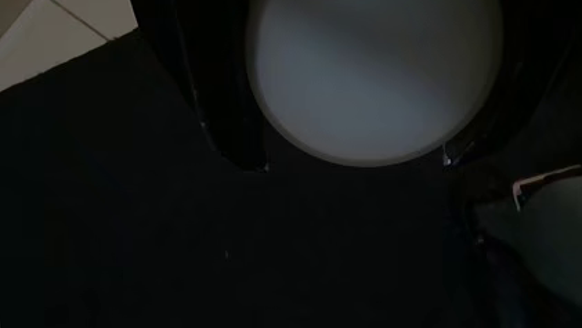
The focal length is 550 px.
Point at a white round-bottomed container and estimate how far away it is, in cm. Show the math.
Location: (375, 33)
Edges: (249, 26), (501, 26)
Span in pixels = 501 − 249 = 252 px
True span ≈ 3.5 cm
Depth = focal length × true span ÷ span in pixels = 550 × 3.5 ÷ 252 = 7.6 cm
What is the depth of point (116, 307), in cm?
58.0
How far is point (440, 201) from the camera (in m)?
0.547
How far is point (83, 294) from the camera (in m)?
0.591
